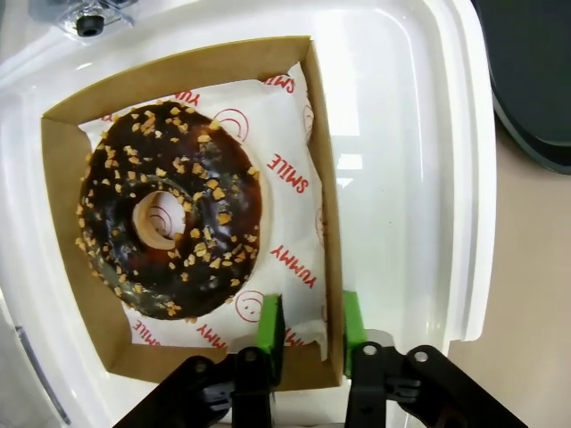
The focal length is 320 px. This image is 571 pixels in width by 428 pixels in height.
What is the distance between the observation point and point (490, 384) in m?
0.162

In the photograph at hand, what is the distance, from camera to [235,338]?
16.0 cm

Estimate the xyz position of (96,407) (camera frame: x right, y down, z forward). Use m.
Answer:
(-0.159, 0.159, 0.206)

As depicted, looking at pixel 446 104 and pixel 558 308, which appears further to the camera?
pixel 558 308

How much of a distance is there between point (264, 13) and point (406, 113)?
7.8 cm

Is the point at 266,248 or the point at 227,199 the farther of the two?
the point at 266,248

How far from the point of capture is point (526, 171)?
132 mm

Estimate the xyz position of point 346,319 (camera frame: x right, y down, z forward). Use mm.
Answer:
(24, 39, 120)

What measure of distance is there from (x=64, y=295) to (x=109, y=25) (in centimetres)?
17.2

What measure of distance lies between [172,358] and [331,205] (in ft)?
0.396

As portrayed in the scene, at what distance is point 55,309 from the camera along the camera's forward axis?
0.186 meters

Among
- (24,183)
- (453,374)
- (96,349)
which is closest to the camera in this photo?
(453,374)

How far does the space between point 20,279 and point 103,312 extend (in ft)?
0.327

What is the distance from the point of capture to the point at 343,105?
133 mm

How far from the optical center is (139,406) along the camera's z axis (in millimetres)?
78

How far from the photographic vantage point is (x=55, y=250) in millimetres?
174

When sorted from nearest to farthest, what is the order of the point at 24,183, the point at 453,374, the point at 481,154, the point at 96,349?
the point at 453,374 < the point at 481,154 < the point at 96,349 < the point at 24,183

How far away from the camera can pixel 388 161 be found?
0.136 m

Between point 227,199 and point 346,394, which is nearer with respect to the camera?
point 227,199

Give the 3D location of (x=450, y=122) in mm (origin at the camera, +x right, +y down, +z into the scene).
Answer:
(66, -39, 115)

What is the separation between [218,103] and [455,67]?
0.104m

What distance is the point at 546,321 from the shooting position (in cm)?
14.8

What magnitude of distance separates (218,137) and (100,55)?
0.311 feet
